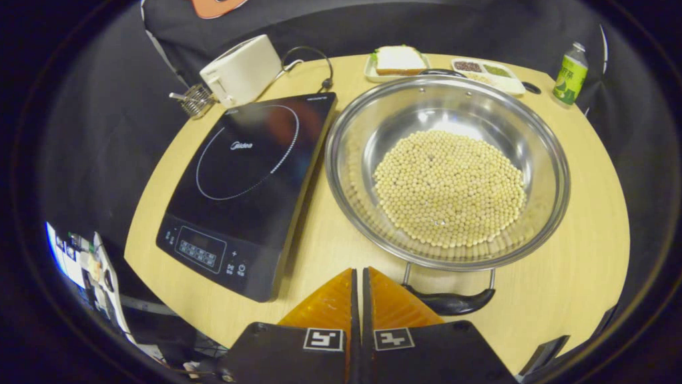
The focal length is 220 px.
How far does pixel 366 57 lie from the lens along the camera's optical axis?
506mm

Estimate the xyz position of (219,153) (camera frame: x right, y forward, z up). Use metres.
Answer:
(-0.205, 0.315, 0.071)

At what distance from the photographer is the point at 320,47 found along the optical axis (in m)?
0.575

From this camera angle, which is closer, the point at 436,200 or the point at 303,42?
the point at 436,200

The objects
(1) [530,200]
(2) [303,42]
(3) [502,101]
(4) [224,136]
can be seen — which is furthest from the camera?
(2) [303,42]

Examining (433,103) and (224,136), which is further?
(224,136)

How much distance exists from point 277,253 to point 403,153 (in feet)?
0.701

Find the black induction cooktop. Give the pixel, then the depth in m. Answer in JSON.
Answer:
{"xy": [249, 175], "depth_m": 0.273}

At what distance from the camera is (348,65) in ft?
1.615

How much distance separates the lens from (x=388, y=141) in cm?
28.8

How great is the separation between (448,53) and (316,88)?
48.4 cm

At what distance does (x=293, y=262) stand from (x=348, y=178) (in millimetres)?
139

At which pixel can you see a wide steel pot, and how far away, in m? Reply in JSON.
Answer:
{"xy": [389, 121], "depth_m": 0.285}

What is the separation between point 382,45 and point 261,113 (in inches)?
19.91

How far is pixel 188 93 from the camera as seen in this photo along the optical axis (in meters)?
0.460

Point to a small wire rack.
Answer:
[194, 102]

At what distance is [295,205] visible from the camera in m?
0.237

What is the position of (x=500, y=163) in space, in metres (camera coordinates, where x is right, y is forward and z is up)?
(0.216, 0.234, 0.043)

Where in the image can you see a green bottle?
(570, 79)

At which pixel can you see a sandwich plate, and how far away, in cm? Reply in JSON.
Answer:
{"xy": [399, 61], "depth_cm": 38.2}

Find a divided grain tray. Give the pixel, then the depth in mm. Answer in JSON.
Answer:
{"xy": [486, 70], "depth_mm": 345}

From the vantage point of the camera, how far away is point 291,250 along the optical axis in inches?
10.49

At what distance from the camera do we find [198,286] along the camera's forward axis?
0.267 m
